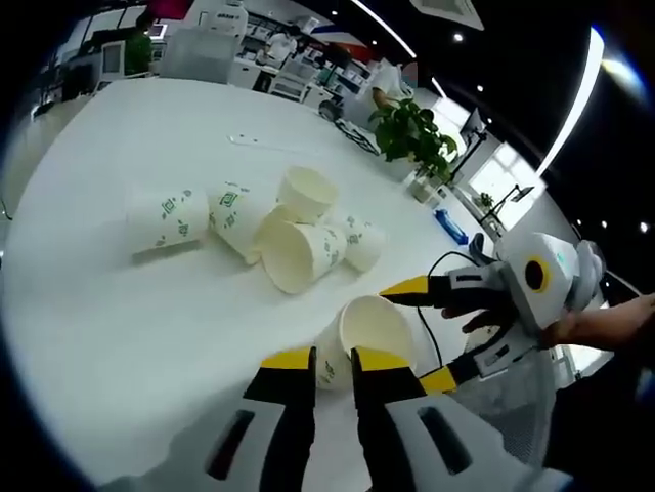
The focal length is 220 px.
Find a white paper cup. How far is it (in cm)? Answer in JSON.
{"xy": [305, 194], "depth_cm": 22.5}
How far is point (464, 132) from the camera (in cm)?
158.9
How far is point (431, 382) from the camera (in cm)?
12.9
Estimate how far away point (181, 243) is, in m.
0.194
